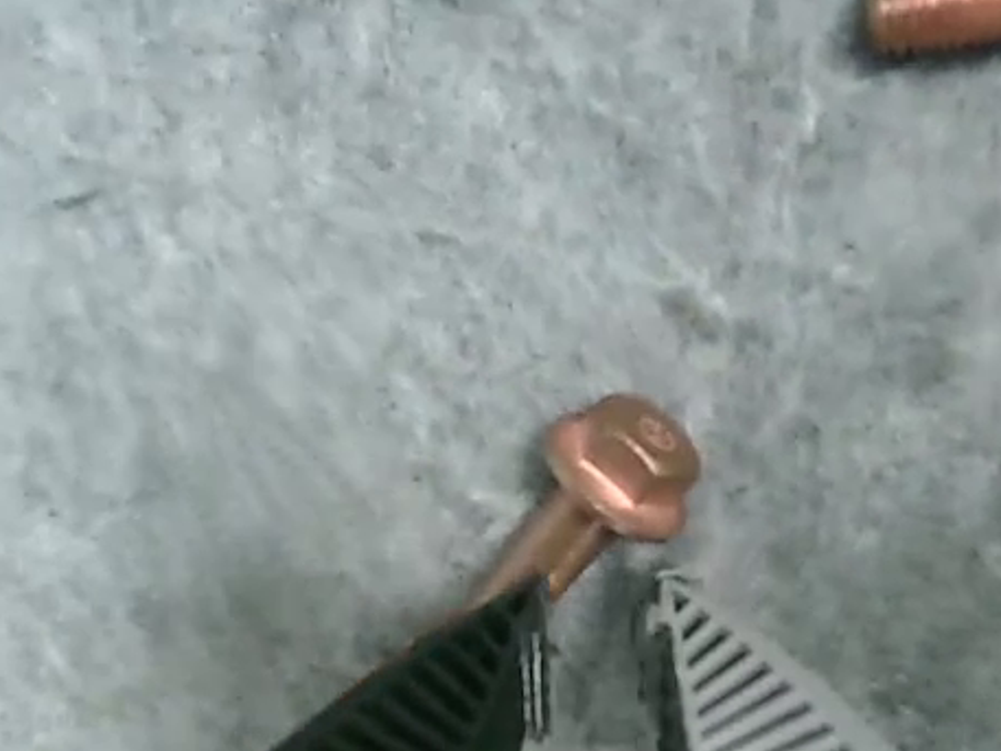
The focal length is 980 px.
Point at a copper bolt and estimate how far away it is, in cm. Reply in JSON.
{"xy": [625, 463], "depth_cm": 11.3}
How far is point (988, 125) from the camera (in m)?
0.104
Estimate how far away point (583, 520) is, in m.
0.121
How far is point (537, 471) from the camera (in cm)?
13.0
